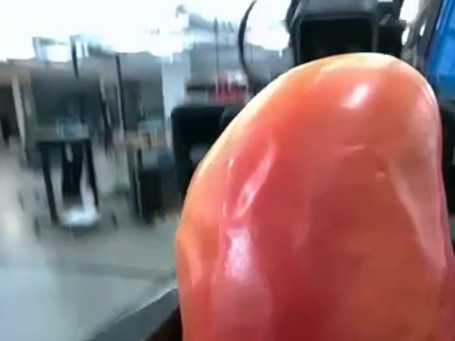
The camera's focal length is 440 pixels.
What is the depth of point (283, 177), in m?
0.075
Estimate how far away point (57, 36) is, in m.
4.526
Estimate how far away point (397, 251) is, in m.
0.074
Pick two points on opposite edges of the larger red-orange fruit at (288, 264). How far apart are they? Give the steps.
Physical size ~ 5.3 cm
Edges: (177, 267), (454, 261)
Apparent size = sqrt((454 - 177)**2 + (267 - 261)**2) = 277 px
